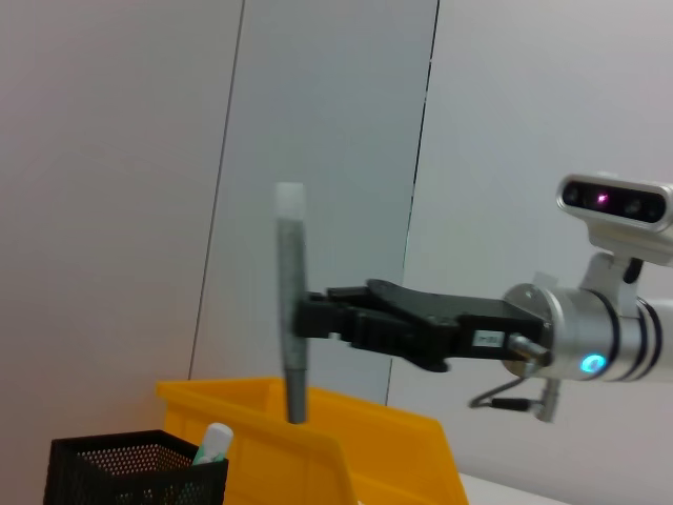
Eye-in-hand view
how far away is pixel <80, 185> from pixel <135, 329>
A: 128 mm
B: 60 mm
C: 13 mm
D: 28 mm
A
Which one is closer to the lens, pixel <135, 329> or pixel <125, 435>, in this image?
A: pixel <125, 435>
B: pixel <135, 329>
A
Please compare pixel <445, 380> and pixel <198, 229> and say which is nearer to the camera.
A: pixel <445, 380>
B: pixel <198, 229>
B
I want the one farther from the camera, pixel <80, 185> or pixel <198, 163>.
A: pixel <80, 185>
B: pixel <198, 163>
B
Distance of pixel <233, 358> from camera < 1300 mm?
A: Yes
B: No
A
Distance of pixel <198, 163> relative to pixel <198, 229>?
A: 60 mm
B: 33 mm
A
